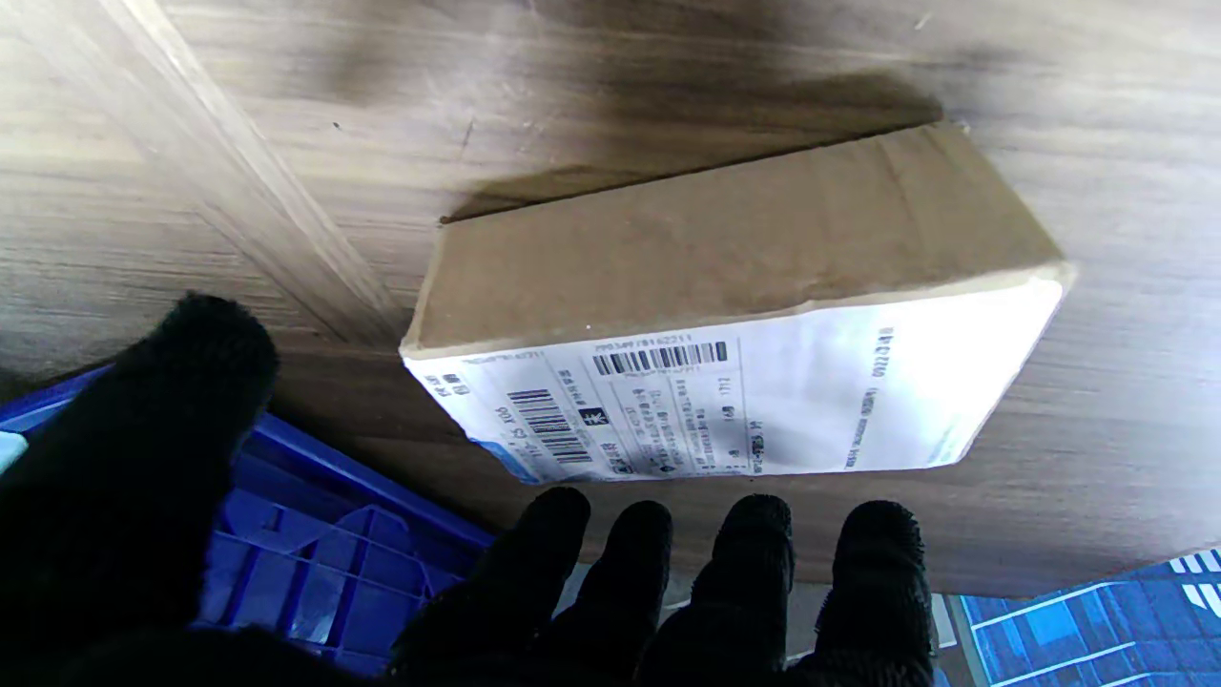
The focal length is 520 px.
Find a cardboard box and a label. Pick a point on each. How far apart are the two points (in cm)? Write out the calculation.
Cardboard box: at (769, 316), depth ≈ 9.9 cm
Label: at (837, 389), depth ≈ 11.6 cm
Difference in the image plane ≈ 2.6 cm
Depth difference = 11.6 − 9.9 = 1.7 cm
Total distance = √(difference in the image plane² + depth difference²) = √(2.6² + 1.7²) = 3.1 cm
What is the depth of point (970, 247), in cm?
9.2
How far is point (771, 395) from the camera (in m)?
0.120
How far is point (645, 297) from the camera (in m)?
0.108
